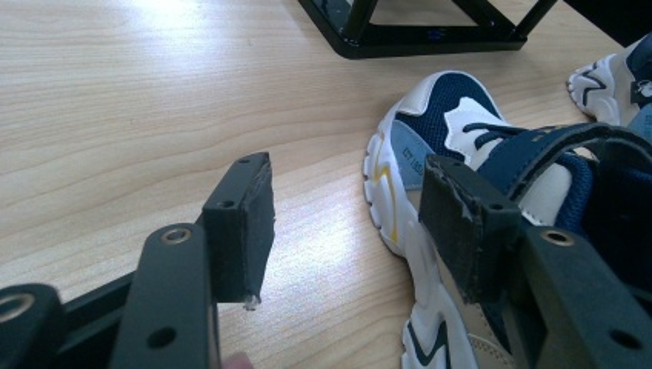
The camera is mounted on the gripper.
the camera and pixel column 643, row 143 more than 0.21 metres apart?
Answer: no
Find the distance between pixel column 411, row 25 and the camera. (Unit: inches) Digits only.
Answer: 12
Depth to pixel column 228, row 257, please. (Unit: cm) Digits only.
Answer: 8
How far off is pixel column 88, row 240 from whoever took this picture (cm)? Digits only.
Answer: 14
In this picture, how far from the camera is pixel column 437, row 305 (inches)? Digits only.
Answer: 5
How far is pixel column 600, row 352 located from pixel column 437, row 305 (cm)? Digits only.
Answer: 10
